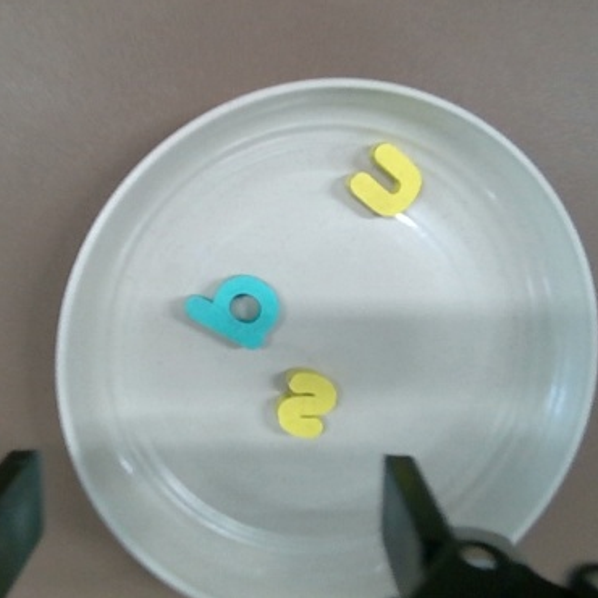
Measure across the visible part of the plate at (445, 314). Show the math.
Real size ≈ 19.6 cm
Edge pixels: (81, 478), (566, 215)
Size in the image = √((566 − 81)² + (478 − 215)²) = 552 px
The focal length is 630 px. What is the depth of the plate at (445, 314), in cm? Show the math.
Depth = focal length × real size ÷ size in the image = 630 × 19.6 ÷ 552 = 22.4 cm
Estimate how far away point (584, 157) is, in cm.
25.7
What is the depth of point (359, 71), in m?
0.24
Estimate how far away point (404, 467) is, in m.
0.14
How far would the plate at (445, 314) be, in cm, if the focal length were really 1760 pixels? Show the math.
Depth = focal length × real size ÷ size in the image = 1760 × 19.6 ÷ 552 = 62.5 cm
